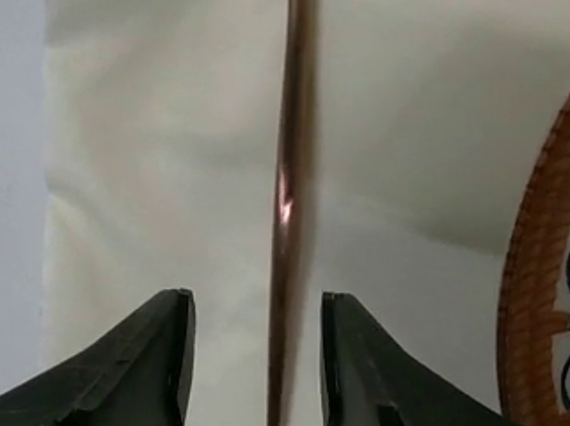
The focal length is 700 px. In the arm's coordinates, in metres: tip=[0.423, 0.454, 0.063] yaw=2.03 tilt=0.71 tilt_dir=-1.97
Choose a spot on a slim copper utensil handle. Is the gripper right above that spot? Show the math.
Slim copper utensil handle: pixel (285, 189)
Where the gripper would land: (325, 253)
Gap right in the image ~ -0.011 m
Gap up in the image ~ 0.016 m
Image right, in the arm's axes = (cos(yaw), sin(yaw)) = (cos(2.03), sin(2.03)) = (-0.443, 0.896)
Image up, in the arm's axes = (-sin(yaw), cos(yaw)) = (-0.896, -0.443)
Move = gap right * image right + gap up * image up = -0.011 * (-0.443, 0.896) + 0.016 * (-0.896, -0.443) = (-0.009, -0.017) m
Goal = tip + move = (0.423, 0.454) + (-0.009, -0.017) = (0.414, 0.437) m
Length of the move = sqrt((-0.009)**2 + (-0.017)**2) = 0.019 m
Lined up (within 0.02 m)? 0.019 < 0.02, so yes
